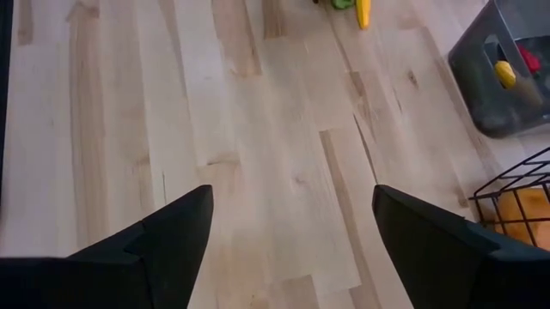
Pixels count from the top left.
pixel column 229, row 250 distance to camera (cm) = 26.1
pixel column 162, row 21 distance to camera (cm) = 33.6
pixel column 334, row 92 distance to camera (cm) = 31.7
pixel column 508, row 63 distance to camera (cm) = 25.8
